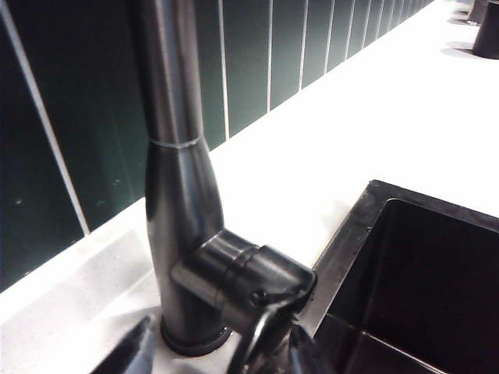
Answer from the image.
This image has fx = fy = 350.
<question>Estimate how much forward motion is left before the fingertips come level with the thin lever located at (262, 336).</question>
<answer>Roughly 0.033 m ahead of the tips.</answer>
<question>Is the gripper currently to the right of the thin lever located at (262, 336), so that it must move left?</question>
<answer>No</answer>
